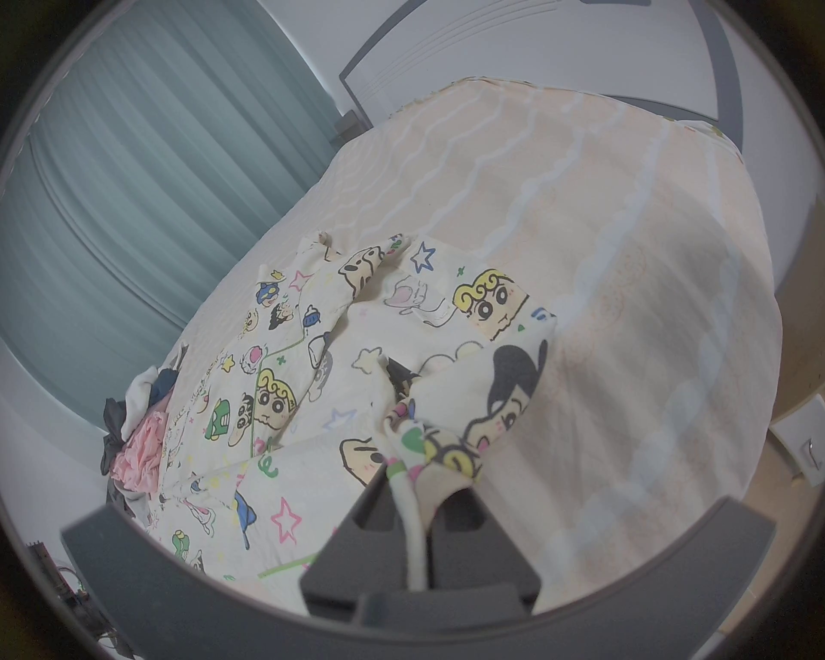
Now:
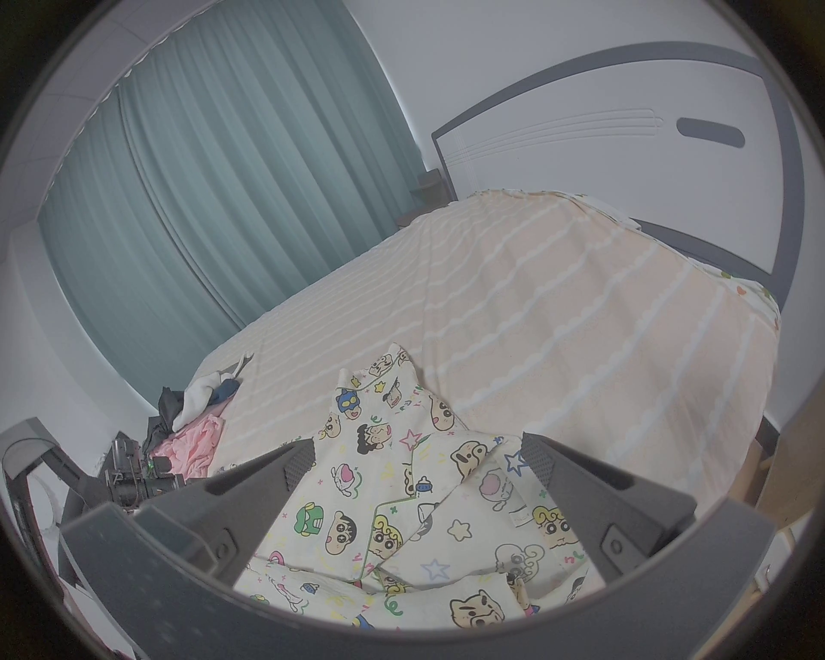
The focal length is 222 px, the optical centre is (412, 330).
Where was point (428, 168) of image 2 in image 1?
[343, 112]
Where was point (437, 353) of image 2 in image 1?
[347, 239]
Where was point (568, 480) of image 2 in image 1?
on the gripper
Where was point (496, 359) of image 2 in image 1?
[414, 213]
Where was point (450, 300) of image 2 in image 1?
[363, 194]
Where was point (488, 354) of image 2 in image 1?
[404, 214]
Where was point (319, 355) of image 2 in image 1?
[239, 306]
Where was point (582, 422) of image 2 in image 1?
[542, 224]
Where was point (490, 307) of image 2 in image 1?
[402, 178]
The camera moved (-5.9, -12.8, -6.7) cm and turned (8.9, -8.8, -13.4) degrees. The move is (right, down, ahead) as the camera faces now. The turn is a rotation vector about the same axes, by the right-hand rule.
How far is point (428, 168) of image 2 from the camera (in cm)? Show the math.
Match in image 1: (343, 112)
Lens distortion: too large to triangulate
Estimated depth: about 130.8 cm
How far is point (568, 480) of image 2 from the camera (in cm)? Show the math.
Match in image 1: it moves with the camera, so can't triangulate
Estimated depth: about 5.9 cm
